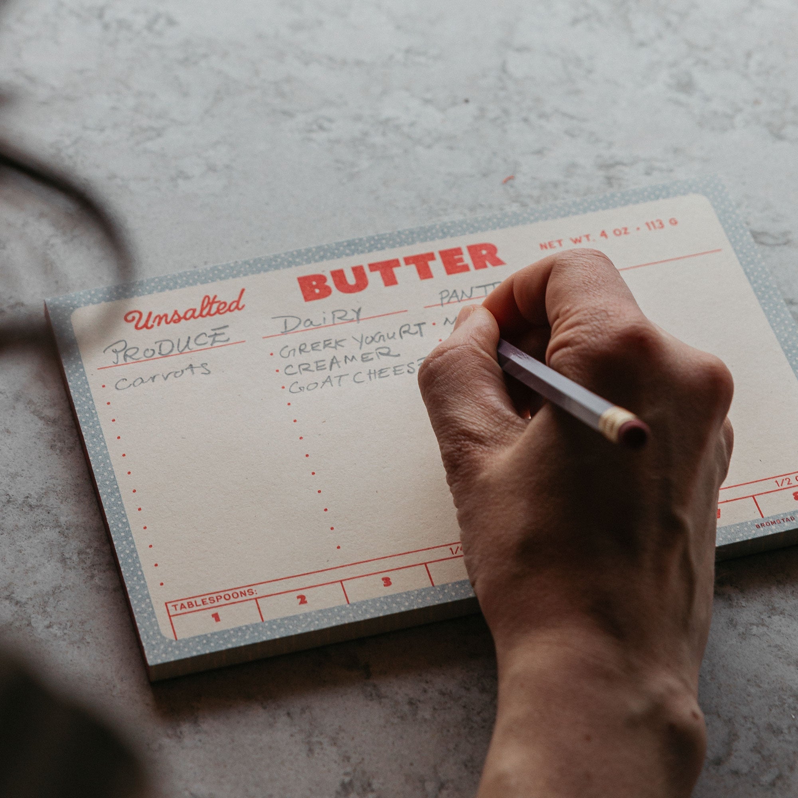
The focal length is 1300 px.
Prompt: What depth does the camera see the pencil at [574, 397] at? Give it in centimetres. No need to be exact.
Response: 47 centimeters.

